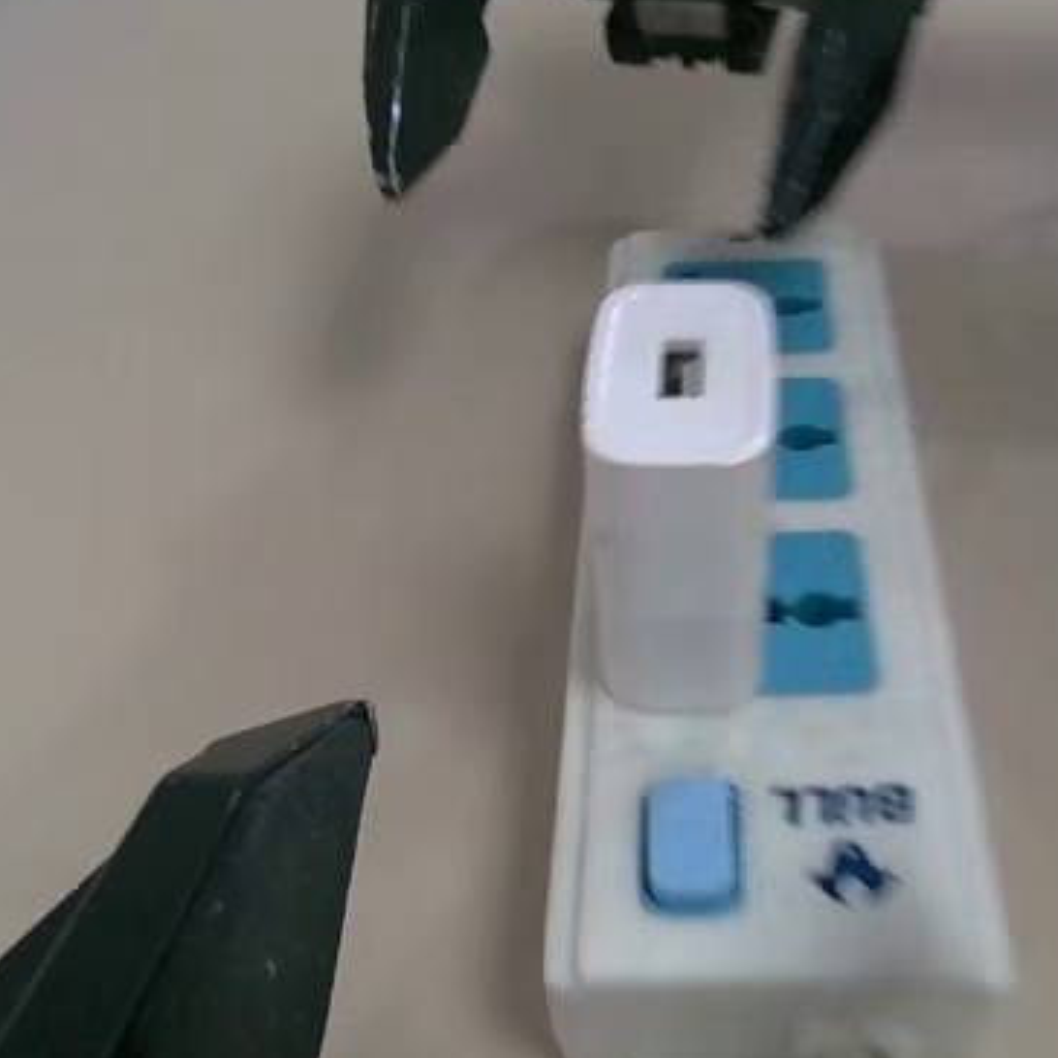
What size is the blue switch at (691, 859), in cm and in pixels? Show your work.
Physical size ≈ 1.8 cm
Endpoints: (691, 777), (691, 914)
Size in pixels = 914 - 777 = 137 px
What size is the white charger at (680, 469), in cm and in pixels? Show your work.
Physical size ≈ 5.7 cm
Endpoints: (680, 283), (680, 710)
Size in pixels = 710 - 283 = 427 px
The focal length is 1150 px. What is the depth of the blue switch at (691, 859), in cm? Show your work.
Depth = focal length * physical size / size in pixels = 1150 * 1.8 / 137 = 15.1 cm
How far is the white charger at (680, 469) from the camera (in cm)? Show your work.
Depth = focal length * physical size / size in pixels = 1150 * 5.7 / 427 = 15.4 cm
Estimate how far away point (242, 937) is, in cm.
7.3
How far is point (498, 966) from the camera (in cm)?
17.2
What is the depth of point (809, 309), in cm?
22.2
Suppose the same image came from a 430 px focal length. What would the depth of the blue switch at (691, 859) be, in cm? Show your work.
Depth = focal length * physical size / size in pixels = 430 * 1.8 / 137 = 5.6 cm
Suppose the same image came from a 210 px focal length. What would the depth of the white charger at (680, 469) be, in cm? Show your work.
Depth = focal length * physical size / size in pixels = 210 * 5.7 / 427 = 2.8 cm
